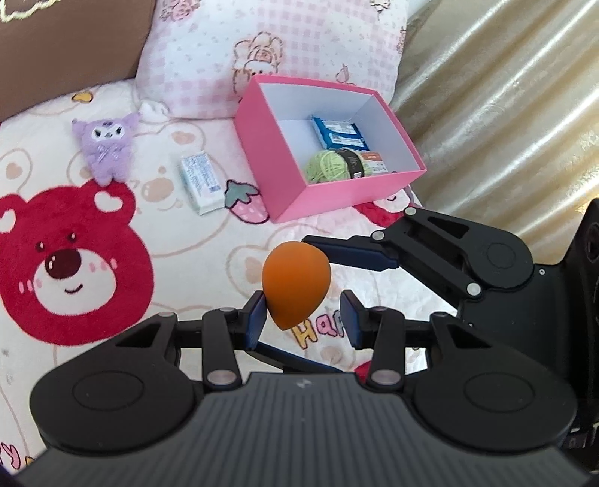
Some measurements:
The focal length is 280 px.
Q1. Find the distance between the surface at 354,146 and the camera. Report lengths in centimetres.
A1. 54.1 centimetres

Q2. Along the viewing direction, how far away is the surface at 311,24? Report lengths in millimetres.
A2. 425 millimetres

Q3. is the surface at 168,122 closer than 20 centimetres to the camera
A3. no

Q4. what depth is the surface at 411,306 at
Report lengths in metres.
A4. 0.466 metres

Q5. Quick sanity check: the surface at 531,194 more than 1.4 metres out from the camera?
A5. no

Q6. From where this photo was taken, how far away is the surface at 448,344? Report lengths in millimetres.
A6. 67 millimetres

